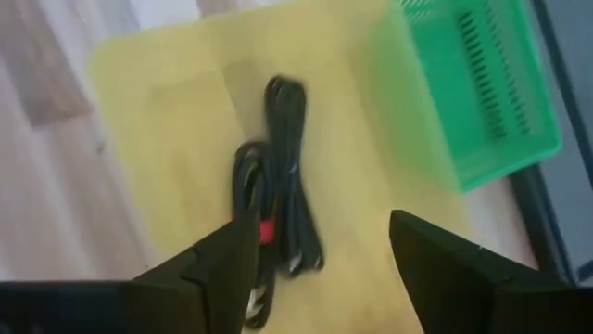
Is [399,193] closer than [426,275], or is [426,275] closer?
[426,275]

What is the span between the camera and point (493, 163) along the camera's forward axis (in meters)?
0.232

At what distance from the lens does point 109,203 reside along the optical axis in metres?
0.209

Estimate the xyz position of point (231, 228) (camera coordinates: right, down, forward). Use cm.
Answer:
(-1.9, 1.7, 8.7)

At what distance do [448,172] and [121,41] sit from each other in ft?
0.810

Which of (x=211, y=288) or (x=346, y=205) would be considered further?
(x=346, y=205)

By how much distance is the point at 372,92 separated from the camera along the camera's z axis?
247 millimetres

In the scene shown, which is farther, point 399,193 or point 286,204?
point 399,193

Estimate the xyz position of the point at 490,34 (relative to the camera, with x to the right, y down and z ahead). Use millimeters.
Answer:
(165, -115, 254)

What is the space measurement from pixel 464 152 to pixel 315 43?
16.4 centimetres

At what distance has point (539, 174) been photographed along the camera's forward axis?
28.2 cm

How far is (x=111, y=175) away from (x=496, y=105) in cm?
32.0

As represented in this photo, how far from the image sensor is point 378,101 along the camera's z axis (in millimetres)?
245

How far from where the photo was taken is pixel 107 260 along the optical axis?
0.207 m

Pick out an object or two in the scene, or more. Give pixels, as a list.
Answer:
- red tie (268, 231)

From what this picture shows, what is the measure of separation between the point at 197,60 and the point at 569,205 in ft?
1.201

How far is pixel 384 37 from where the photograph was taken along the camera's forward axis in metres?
0.213

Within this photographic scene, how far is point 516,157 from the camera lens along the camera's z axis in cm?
23.3
